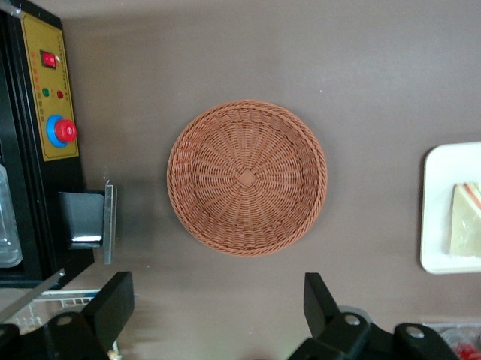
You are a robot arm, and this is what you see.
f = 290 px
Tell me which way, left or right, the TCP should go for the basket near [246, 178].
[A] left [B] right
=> B
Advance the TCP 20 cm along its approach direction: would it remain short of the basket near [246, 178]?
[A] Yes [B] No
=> A
